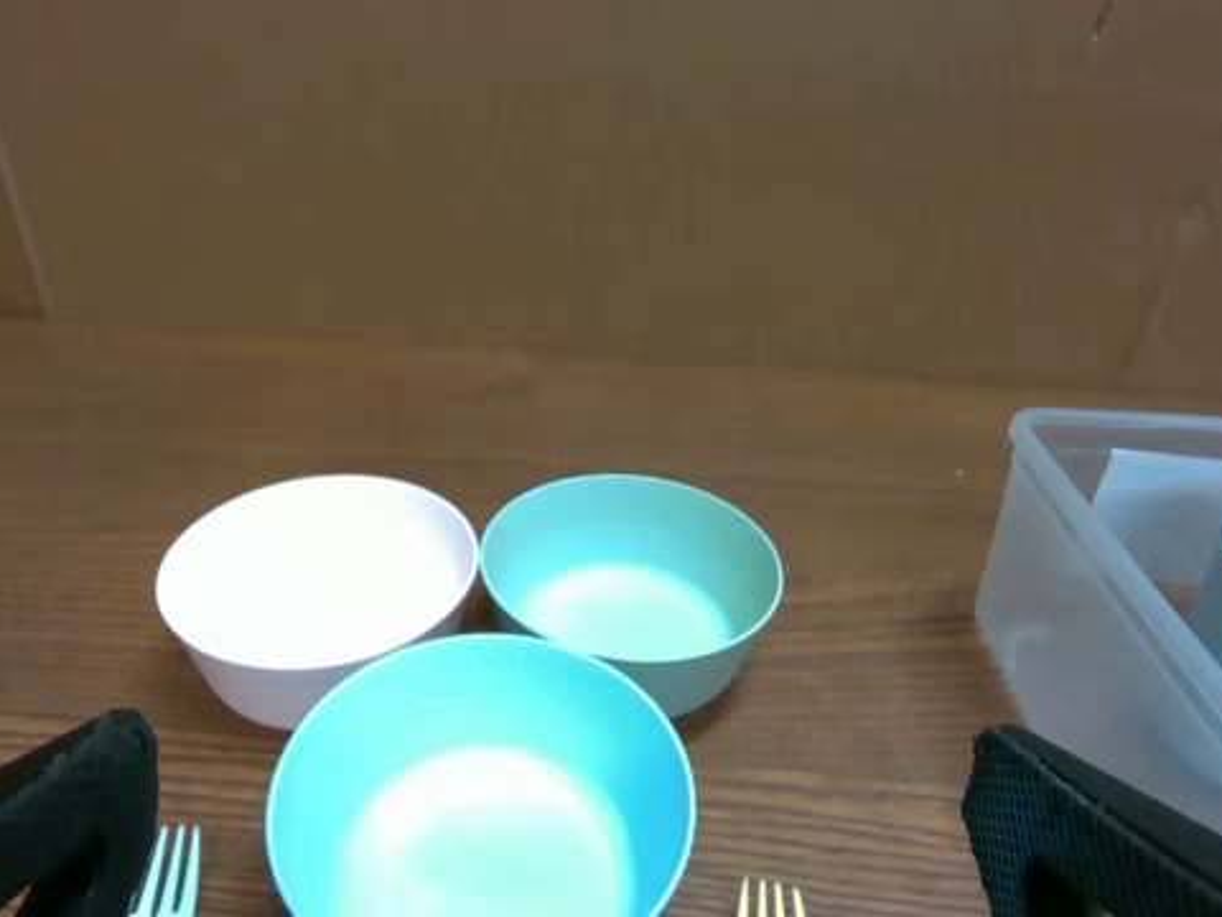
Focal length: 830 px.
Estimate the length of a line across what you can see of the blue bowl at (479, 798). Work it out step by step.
True size ≈ 11.9 cm
Edges: (276, 775), (691, 775)
Size in pixels = 691 - 276 = 415 px
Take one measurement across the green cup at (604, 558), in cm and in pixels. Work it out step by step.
True size ≈ 11.7 cm
Edges: (506, 505), (753, 638)
Size in pixels = √((753 - 506)² + (638 - 505)²) = 281 px
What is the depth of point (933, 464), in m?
0.50
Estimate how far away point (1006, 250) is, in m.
0.56
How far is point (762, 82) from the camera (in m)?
0.52
